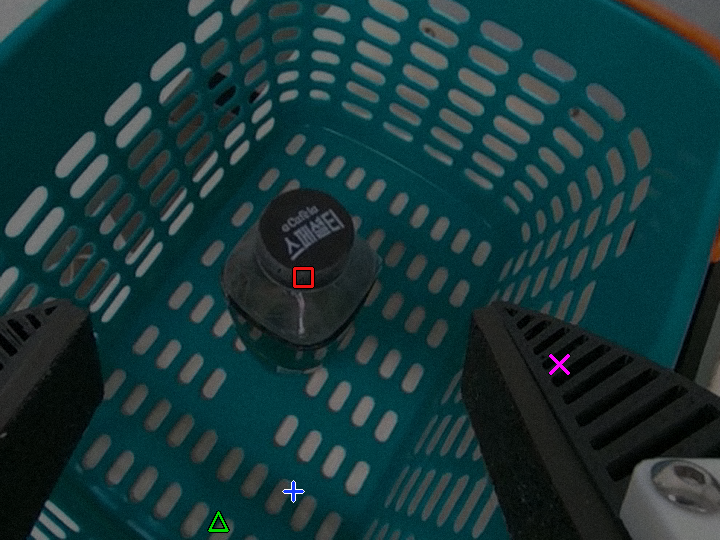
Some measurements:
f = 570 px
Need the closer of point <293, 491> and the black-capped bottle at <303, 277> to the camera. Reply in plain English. That would be the black-capped bottle at <303, 277>.
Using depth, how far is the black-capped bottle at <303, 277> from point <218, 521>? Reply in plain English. About 194 mm, straight-line.
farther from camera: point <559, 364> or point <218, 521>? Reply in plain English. Point <218, 521> lies farther out.
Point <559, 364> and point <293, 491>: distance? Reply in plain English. Best guess: 286 mm.
